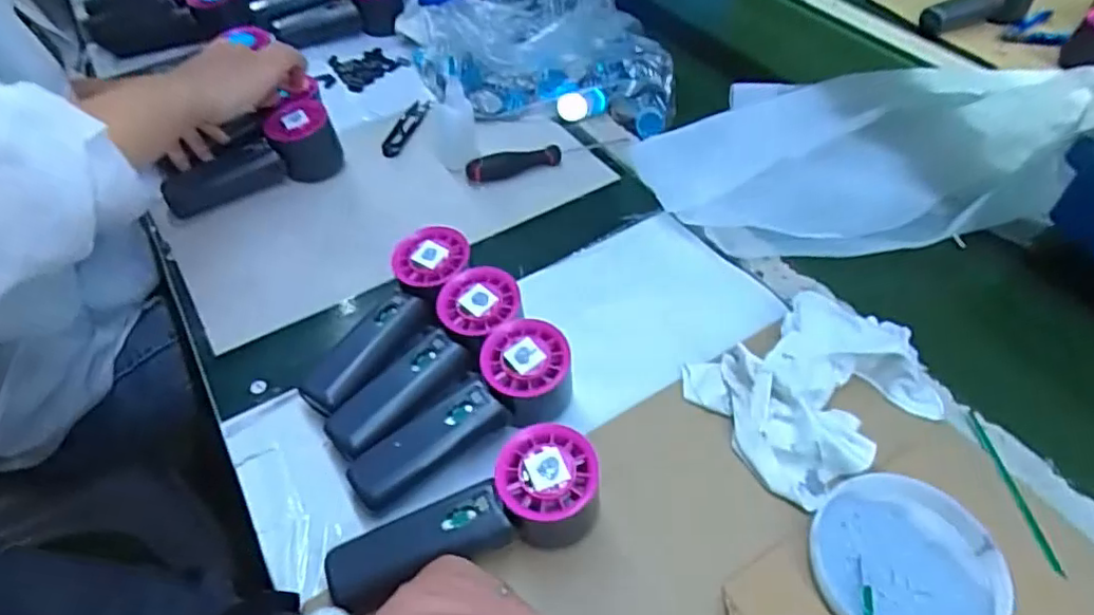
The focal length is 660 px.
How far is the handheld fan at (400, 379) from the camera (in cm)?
44.2
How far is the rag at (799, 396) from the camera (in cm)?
44.4
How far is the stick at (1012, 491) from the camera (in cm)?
41.3
